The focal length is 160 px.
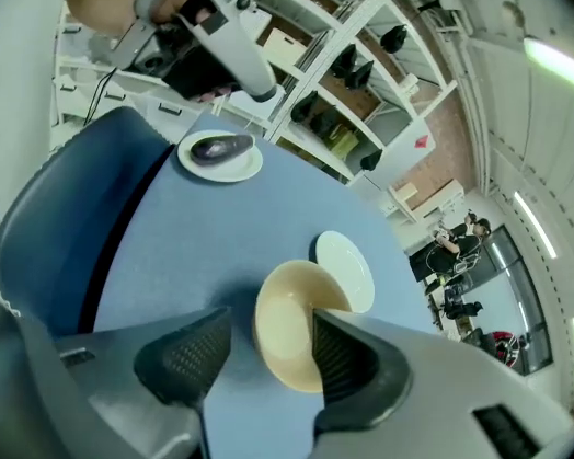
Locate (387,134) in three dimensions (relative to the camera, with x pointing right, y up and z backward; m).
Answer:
(1.032, 0.948, -1.412)

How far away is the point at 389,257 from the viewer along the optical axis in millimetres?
473

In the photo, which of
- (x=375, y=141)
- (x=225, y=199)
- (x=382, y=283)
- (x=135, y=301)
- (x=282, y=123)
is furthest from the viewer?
(x=375, y=141)

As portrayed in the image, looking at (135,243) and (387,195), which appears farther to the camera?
(387,195)

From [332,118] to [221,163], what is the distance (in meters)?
1.229

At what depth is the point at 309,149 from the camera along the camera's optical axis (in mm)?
1348

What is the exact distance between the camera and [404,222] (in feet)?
8.616

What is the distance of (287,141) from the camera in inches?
70.80

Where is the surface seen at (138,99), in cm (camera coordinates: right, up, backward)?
(-96.6, 87.4, -65.8)

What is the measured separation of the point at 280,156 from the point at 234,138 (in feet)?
0.586

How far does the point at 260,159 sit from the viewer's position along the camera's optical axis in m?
0.293

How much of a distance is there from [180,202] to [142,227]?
5.3 cm

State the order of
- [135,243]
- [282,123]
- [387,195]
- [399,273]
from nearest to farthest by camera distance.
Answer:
[135,243]
[399,273]
[282,123]
[387,195]

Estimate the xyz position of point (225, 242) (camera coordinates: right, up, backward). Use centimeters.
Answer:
(-7.1, -1.5, -18.0)

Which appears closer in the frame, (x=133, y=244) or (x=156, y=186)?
(x=133, y=244)

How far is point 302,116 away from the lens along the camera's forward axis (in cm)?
105.7

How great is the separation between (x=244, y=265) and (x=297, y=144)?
135.4cm

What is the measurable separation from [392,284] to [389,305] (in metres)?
0.085

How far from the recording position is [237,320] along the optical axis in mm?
144

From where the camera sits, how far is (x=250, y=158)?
28.8 centimetres

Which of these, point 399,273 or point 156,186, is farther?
point 399,273

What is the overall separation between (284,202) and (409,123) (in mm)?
1761

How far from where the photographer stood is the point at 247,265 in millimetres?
182
